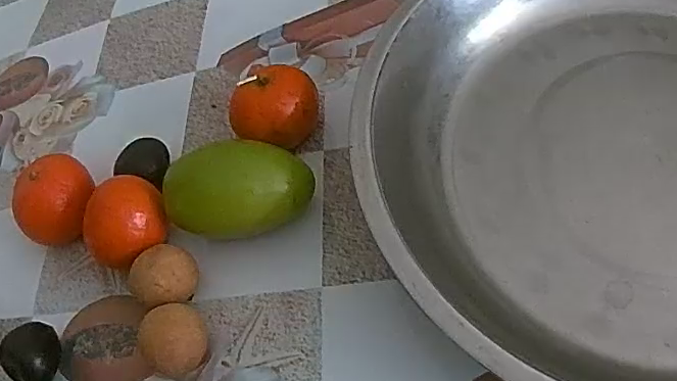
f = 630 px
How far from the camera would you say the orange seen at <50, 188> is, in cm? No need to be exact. 23 cm
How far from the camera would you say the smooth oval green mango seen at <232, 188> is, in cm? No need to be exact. 22 cm
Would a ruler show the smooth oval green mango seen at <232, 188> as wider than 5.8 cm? no
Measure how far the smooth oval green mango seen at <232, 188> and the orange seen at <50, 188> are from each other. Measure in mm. 89 mm
